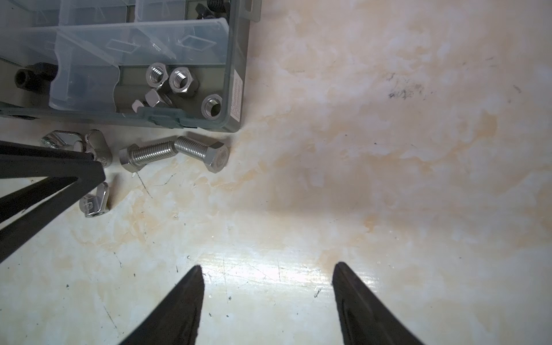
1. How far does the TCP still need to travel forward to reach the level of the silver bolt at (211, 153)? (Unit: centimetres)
9.3
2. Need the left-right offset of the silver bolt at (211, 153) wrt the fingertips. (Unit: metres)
left by 0.053
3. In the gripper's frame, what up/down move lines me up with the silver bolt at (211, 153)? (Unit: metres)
up by 0.023
